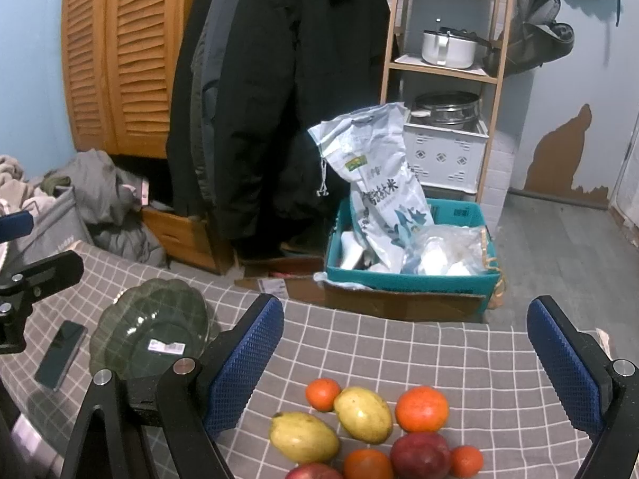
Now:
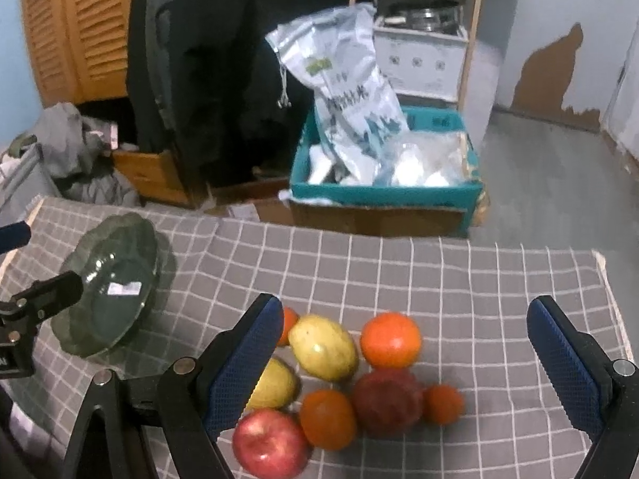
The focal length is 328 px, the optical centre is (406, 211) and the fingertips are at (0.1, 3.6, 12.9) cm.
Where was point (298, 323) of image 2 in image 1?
[342, 393]
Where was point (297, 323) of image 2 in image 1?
[342, 393]
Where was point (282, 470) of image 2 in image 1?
out of view
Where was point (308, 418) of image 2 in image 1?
[352, 471]
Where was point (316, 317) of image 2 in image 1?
[359, 389]
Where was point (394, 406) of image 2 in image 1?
[429, 462]
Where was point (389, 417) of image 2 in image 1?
[424, 471]
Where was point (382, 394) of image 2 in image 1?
[418, 453]
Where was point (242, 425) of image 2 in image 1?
[293, 475]
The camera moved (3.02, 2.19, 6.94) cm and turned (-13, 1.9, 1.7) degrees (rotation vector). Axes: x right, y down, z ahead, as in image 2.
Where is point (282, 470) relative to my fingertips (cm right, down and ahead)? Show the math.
In image 1: out of view, so can't triangulate
Depth ≈ 19.7 cm
Right of the camera ≈ -10.5 cm
Down from the camera ≈ 22.0 cm
From the fingertips = (right, down, depth) − fingertips = (-10.5, 22.0, 19.7) − (0.1, 3.6, 12.9) = (-10.6, 18.4, 6.8) cm
Would closing now pinch that exact spot? no
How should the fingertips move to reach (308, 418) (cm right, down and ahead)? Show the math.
In image 1: (352, 471)
Lens distortion: too large to triangulate
Depth ≈ 24.2 cm
Right of the camera ≈ -8.9 cm
Down from the camera ≈ 18.6 cm
From the fingertips = (right, down, depth) − fingertips = (-8.9, 18.6, 24.2) − (0.1, 3.6, 12.9) = (-9.0, 15.0, 11.3) cm
Would closing now pinch that exact spot? no
